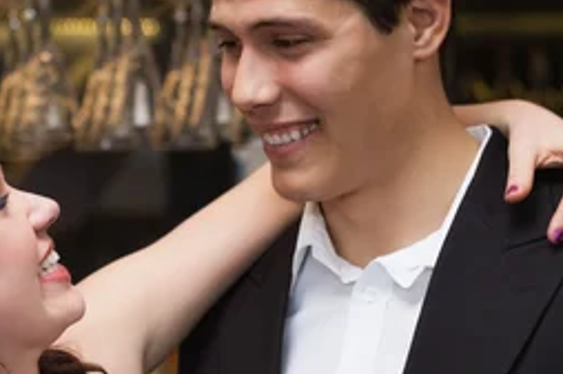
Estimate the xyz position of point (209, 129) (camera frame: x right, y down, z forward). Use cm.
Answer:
(-12, -10, 286)

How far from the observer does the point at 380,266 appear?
1.89m

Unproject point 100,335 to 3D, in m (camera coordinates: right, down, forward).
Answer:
(-0.23, 0.19, 2.07)

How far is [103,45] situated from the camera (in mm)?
2812

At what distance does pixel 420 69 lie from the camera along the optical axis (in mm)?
1903

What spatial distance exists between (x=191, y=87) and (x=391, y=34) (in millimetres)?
1017

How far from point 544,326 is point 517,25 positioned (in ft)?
4.65

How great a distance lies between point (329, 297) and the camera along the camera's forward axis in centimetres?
198

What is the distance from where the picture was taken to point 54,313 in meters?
1.77

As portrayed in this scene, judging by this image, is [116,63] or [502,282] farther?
[116,63]

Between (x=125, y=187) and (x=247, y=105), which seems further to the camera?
(x=125, y=187)

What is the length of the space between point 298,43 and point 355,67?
0.22 feet

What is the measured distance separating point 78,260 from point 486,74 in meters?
1.11

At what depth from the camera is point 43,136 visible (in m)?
2.73

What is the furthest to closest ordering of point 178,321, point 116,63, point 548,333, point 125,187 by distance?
1. point 125,187
2. point 116,63
3. point 178,321
4. point 548,333

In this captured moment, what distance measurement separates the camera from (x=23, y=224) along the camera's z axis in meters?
1.77

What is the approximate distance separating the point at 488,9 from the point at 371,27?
1.41 m

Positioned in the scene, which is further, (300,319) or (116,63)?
(116,63)

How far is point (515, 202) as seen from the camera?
6.11 ft

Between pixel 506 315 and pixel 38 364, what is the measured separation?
55cm

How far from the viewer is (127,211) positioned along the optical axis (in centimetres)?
387

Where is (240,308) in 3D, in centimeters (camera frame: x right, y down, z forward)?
(-5, 15, 208)

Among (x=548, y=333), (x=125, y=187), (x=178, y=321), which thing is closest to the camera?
(x=548, y=333)
